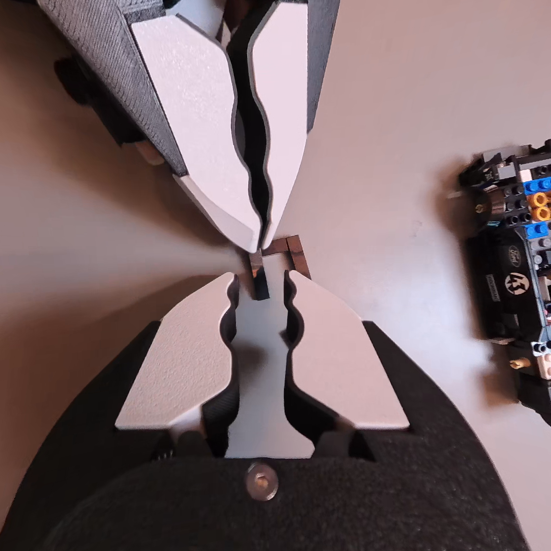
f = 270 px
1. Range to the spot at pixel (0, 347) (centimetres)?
13.9 cm
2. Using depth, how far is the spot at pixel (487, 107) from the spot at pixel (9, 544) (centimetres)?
28.2 cm
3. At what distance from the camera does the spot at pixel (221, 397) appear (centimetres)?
6.7 cm
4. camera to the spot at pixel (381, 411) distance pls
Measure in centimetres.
6.5 cm
